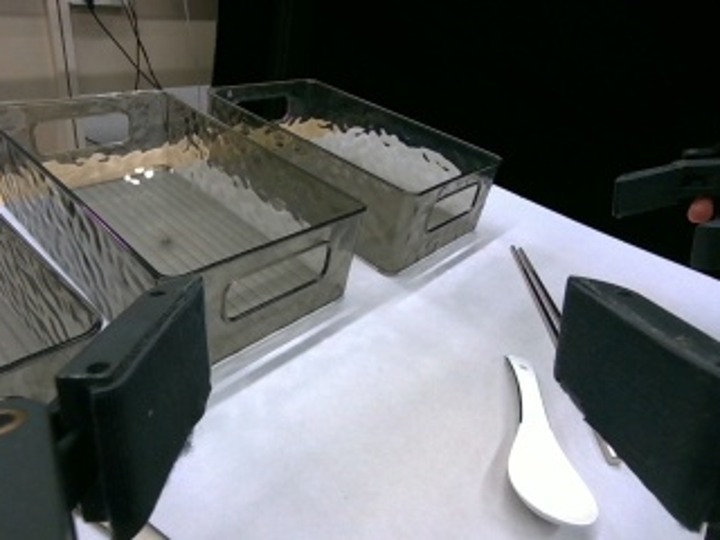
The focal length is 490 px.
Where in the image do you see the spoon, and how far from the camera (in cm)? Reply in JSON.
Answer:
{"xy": [543, 451], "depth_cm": 28.0}

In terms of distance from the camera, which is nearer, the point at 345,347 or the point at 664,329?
the point at 664,329

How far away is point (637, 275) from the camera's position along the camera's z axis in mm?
488

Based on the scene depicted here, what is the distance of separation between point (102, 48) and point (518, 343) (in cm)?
164.5

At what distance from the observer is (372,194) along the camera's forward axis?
1.257ft

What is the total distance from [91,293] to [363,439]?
7.64 inches

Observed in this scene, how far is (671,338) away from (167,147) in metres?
0.482

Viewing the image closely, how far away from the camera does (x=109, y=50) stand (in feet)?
4.969

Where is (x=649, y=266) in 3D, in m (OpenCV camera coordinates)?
(0.298, -0.003, 0.511)

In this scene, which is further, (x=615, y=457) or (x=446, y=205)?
(x=446, y=205)

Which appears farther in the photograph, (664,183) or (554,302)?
(554,302)

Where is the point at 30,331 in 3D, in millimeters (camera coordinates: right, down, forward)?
(-193, 36, 277)

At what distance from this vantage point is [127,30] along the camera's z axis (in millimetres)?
1517

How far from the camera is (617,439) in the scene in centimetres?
8.6

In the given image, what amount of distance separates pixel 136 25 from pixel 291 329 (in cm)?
159.7

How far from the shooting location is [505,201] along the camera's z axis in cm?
57.9

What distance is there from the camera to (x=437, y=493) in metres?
0.250

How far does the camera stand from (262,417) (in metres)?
0.267
